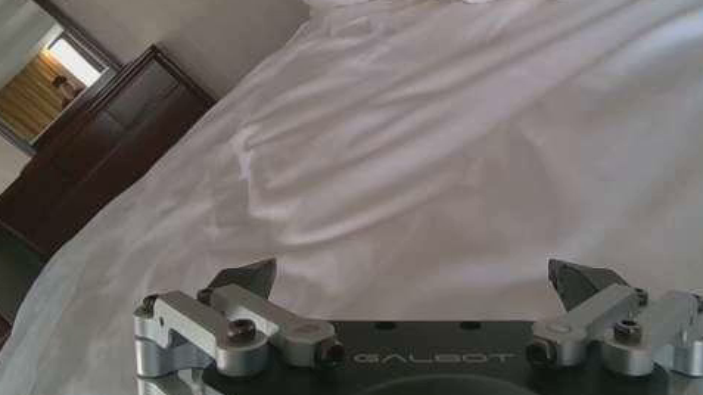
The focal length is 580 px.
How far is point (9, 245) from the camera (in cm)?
294.0
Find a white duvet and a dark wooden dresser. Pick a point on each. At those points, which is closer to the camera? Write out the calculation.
White duvet: pixel (643, 105), depth ≈ 29.9 cm
Dark wooden dresser: pixel (99, 149), depth ≈ 287.7 cm
Compare the depths: 29.9 < 287.7
Answer: white duvet
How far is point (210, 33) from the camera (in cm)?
336.7
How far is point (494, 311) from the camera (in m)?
0.281
